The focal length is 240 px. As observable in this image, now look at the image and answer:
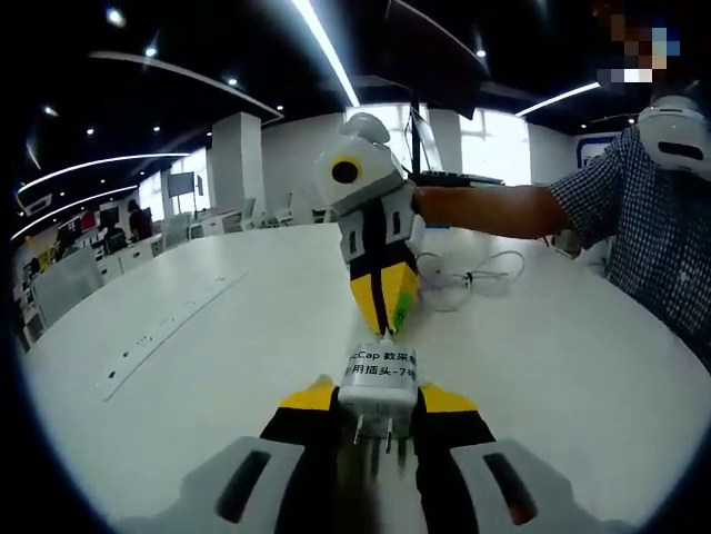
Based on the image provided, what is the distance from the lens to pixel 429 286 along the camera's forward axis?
278 mm

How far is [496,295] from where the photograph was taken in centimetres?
24.3

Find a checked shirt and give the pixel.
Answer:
(656, 223)

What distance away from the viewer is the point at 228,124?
3098 mm

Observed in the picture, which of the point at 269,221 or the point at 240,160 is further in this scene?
the point at 269,221

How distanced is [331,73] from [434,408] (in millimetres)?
4254

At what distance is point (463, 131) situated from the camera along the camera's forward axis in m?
3.815

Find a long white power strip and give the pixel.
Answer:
(167,323)

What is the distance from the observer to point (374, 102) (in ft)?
12.833

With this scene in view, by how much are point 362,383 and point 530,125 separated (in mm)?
5774

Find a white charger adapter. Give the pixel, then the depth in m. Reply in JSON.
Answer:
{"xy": [379, 378], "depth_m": 0.092}

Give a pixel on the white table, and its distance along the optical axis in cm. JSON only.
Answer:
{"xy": [200, 367], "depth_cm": 15.1}

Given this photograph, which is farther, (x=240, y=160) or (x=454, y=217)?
(x=240, y=160)

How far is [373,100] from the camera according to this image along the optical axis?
12.674 feet

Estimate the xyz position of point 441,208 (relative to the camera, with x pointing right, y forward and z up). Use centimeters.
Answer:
(10.4, 32.2, 9.4)

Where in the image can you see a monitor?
[428,67]

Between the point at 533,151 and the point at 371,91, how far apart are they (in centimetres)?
365.3

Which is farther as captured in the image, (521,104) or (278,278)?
(521,104)

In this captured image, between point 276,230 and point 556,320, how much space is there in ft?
2.517

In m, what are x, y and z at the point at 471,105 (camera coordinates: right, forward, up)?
(0.479, 0.820, 0.795)

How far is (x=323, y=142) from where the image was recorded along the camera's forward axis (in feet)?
14.670

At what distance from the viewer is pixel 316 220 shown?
8.087ft
